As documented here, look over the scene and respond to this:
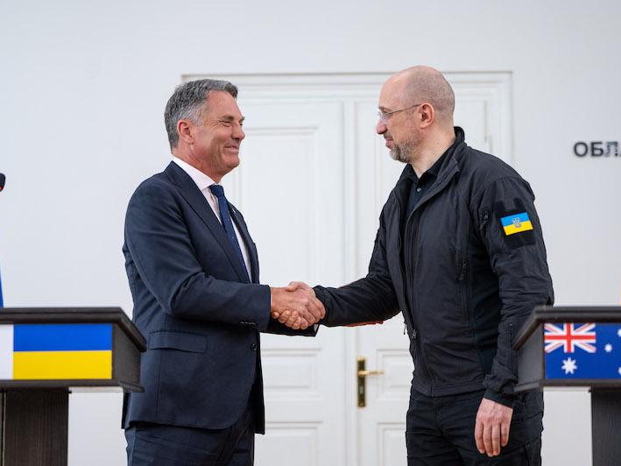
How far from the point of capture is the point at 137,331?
2.29m

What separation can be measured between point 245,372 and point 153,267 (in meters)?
0.40

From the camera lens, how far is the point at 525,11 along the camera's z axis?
16.2 feet

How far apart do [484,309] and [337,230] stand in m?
2.25

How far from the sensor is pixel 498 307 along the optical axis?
2.76m

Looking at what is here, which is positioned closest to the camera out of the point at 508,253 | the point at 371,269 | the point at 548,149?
the point at 508,253

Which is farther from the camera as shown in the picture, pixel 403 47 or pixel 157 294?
pixel 403 47

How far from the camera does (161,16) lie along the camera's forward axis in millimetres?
5016

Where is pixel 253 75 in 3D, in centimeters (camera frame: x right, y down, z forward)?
(-30, -82, 499)

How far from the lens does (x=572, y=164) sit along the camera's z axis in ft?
16.0

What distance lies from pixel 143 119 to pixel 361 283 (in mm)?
2093

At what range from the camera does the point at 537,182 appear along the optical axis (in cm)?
487

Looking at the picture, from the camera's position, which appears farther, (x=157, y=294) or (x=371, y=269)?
(x=371, y=269)

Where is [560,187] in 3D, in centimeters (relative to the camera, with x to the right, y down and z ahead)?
(126, -23, 488)

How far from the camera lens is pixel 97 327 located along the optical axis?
2109mm

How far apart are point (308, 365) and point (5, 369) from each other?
9.63 ft

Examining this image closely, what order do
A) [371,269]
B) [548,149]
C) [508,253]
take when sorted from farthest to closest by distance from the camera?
1. [548,149]
2. [371,269]
3. [508,253]

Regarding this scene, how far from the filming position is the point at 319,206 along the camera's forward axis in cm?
499

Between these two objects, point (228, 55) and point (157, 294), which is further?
point (228, 55)

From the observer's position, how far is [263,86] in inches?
197

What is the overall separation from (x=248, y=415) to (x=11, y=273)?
258 centimetres

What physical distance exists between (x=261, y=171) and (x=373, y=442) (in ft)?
4.94

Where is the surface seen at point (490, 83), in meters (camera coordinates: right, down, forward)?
(0.93, -0.77, 4.97)
